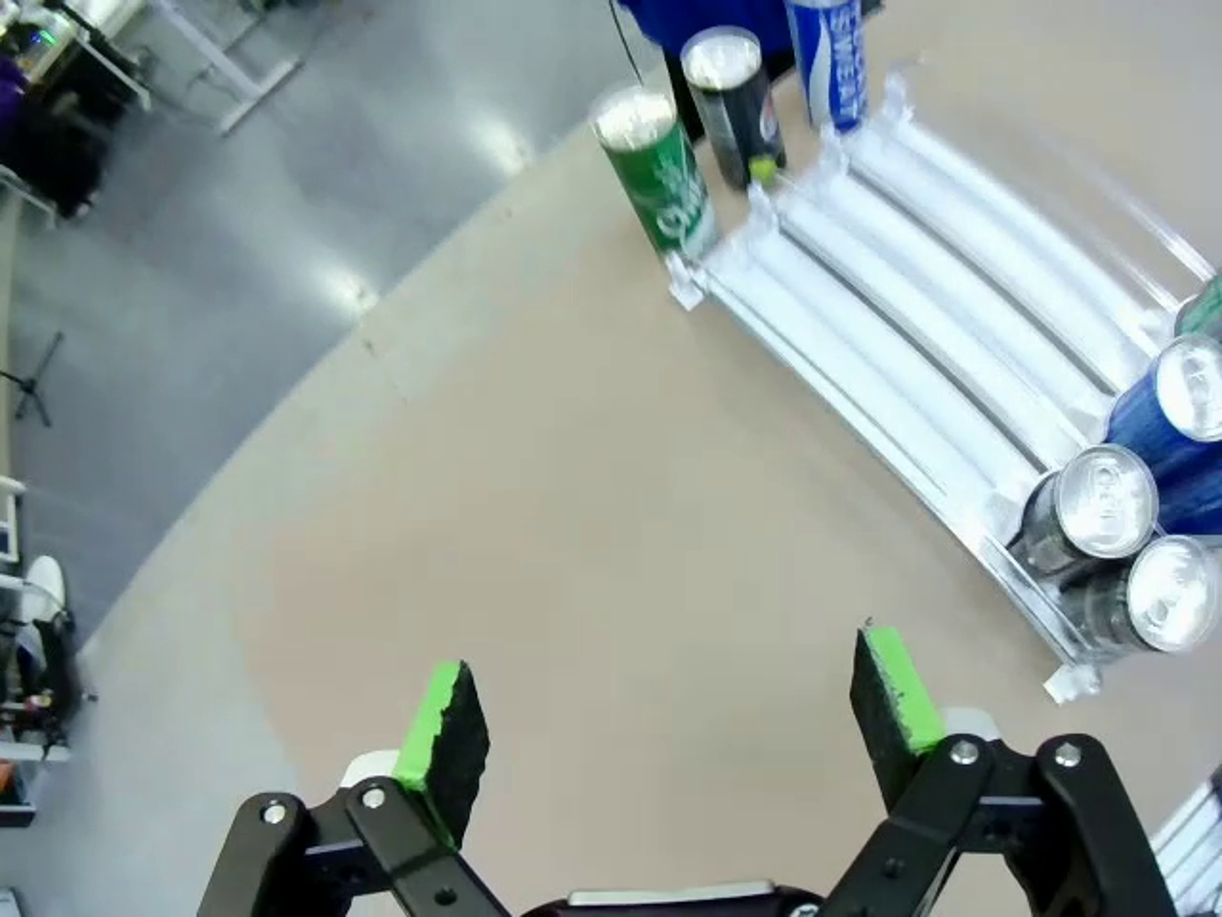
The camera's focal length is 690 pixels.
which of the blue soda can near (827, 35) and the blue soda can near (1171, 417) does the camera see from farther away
blue soda can near (827, 35)
